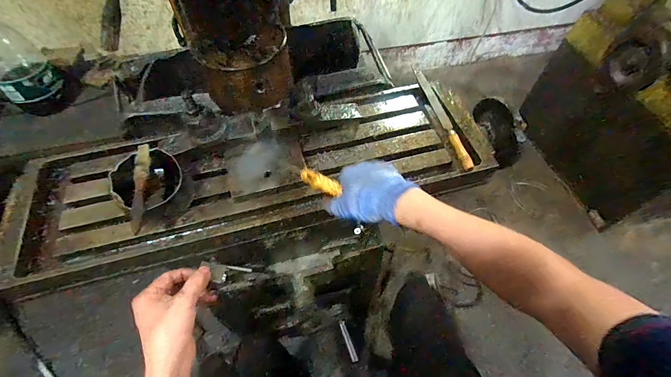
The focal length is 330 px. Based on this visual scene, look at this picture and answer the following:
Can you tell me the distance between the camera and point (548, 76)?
5.593 ft

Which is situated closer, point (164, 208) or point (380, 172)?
point (380, 172)

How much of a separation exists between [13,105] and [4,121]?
0.077m

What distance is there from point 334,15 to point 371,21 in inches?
9.84

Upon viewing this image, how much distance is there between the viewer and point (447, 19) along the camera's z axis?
6.128 feet

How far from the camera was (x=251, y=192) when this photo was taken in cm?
52.9

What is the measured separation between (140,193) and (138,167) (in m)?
0.040

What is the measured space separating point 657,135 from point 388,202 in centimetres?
114.7

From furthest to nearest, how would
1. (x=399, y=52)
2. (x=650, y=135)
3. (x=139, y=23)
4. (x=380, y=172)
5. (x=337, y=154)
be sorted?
1. (x=399, y=52)
2. (x=139, y=23)
3. (x=650, y=135)
4. (x=337, y=154)
5. (x=380, y=172)

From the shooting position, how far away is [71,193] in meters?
0.590

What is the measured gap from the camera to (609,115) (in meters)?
1.142

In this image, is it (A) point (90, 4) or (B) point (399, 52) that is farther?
(B) point (399, 52)

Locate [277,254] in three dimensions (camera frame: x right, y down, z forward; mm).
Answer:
(-113, 130, 650)

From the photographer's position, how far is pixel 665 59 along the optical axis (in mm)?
853

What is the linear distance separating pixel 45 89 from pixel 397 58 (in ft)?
5.518

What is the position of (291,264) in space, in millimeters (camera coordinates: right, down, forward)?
(-88, 151, 657)

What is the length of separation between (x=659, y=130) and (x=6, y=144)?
227.4 cm

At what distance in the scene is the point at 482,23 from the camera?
6.274ft

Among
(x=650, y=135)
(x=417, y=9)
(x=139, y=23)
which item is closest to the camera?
(x=650, y=135)

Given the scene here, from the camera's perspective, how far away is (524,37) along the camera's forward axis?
211.3 centimetres

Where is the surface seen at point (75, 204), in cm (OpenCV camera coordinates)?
(-45.8, 2.9, 58.1)

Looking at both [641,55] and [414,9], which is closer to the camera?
[641,55]

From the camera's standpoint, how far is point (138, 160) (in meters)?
0.501
